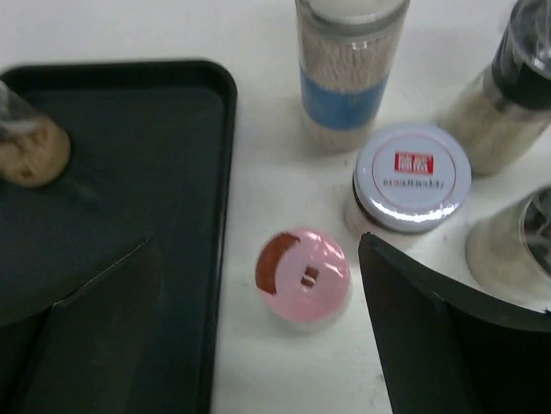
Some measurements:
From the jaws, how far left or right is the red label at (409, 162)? 81 millimetres to the right
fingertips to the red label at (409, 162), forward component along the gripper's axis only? 69 millimetres
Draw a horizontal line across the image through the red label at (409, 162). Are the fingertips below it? yes
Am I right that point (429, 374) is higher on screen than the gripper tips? no
